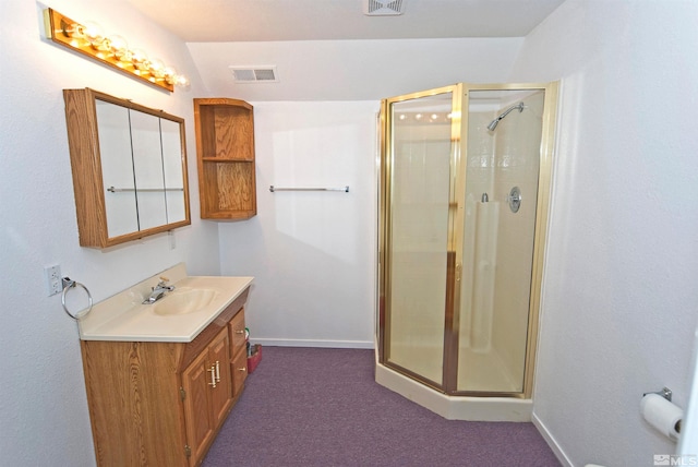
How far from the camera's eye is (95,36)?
5.07 ft

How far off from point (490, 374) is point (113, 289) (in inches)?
94.1

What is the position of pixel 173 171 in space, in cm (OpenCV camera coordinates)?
(-112, -39, 220)

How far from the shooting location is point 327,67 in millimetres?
2584

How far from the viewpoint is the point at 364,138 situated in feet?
9.53

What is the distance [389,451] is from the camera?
196 centimetres

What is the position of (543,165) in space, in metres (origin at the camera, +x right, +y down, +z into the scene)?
(1.13, -0.40, 2.00)

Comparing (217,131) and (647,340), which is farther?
(217,131)

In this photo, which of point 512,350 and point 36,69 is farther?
point 512,350

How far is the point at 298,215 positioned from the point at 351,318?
41.5 inches

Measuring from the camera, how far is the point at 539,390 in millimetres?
2107

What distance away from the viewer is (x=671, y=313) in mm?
1209

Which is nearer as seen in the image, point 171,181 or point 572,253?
point 572,253

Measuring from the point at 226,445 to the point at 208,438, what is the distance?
177 mm

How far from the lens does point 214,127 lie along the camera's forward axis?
2.87m

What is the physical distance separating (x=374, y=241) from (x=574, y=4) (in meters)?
2.00

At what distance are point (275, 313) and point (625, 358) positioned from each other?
2.55 metres

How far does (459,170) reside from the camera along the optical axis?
2082mm

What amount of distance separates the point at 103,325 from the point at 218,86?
1.98 metres

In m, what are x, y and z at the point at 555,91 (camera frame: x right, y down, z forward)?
(1.16, -0.80, 1.93)

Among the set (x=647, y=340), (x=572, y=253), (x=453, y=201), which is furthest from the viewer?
(x=453, y=201)

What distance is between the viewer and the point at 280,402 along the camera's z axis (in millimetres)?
2391

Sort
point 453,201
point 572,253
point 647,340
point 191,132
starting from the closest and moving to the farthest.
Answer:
point 647,340
point 572,253
point 453,201
point 191,132
